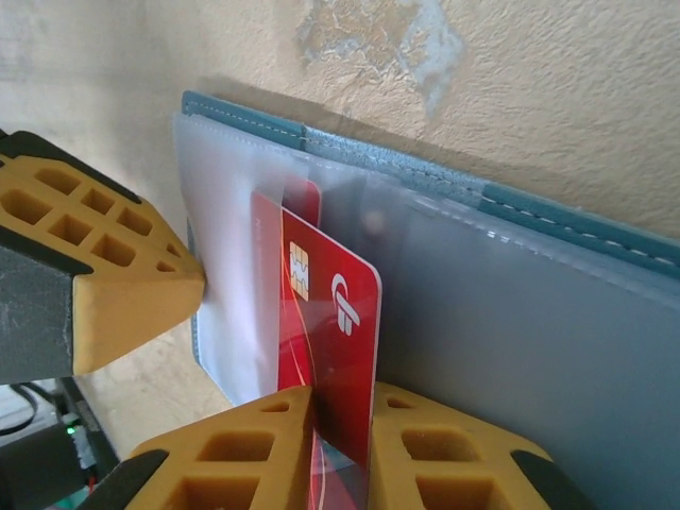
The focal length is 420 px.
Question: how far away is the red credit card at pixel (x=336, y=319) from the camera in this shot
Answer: It's 3.1 in away.

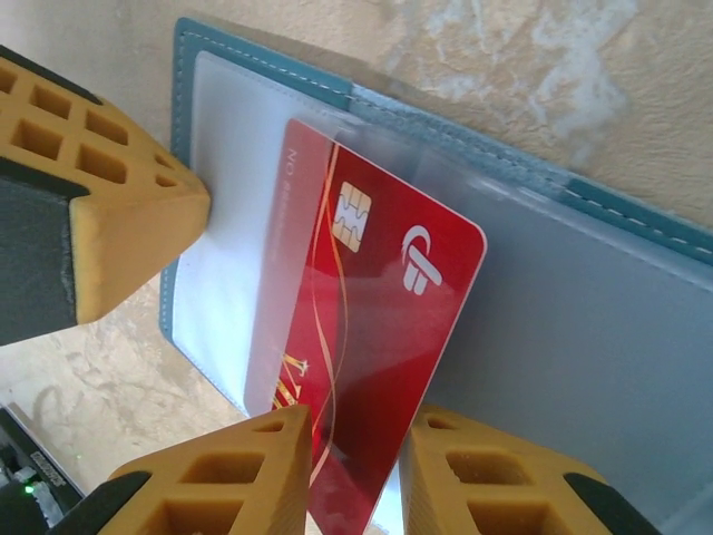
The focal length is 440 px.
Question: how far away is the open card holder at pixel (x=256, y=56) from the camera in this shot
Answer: It's 3.9 in away.

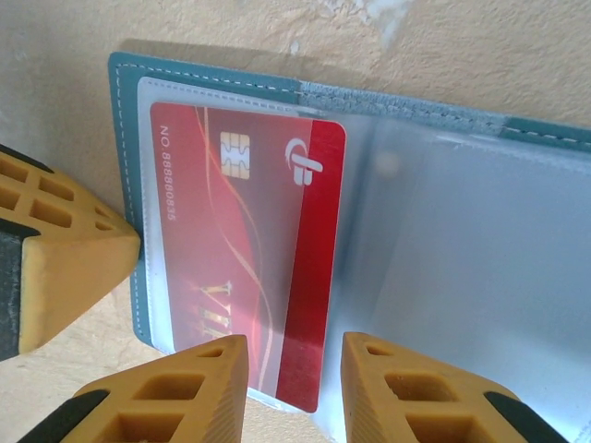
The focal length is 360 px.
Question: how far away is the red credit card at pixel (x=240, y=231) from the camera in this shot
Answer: It's 3.9 in away.

